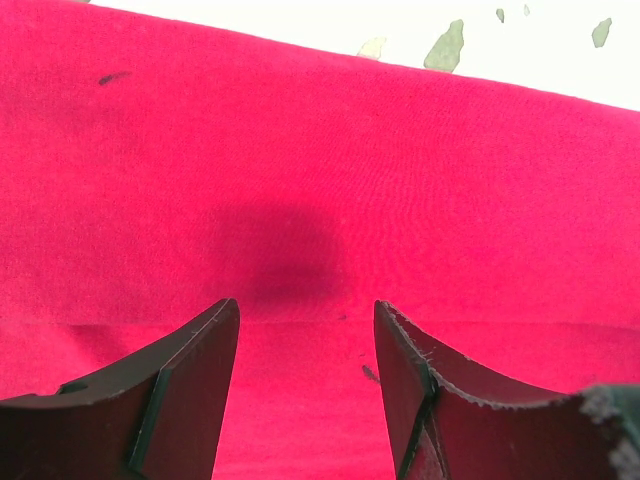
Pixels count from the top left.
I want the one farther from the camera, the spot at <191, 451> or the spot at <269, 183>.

The spot at <269, 183> is deeper.

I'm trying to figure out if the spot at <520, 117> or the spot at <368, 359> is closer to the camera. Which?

I'd say the spot at <520, 117>.

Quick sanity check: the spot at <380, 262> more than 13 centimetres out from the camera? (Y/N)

Y

